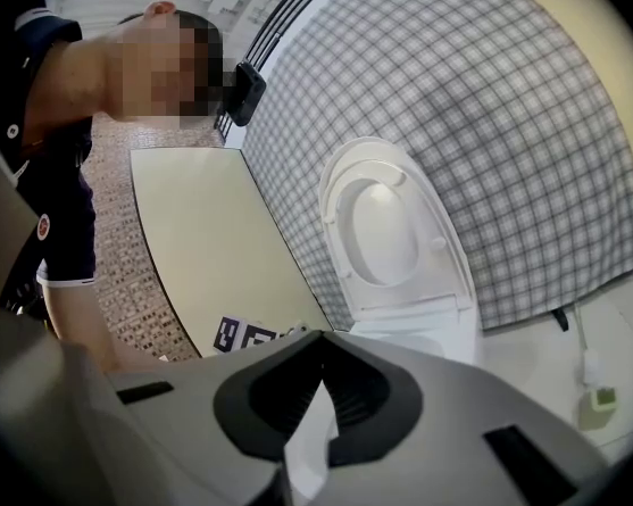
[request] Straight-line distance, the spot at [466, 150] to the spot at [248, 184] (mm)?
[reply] approx. 1336 mm
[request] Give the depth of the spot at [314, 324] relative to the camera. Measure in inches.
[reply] approx. 49.3 in
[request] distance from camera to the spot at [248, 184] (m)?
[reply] approx. 1.237 m
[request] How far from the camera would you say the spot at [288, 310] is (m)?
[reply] approx. 1.152 m
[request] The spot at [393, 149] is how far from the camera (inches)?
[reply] approx. 15.0 in
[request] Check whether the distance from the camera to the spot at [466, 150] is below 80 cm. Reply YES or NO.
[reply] YES
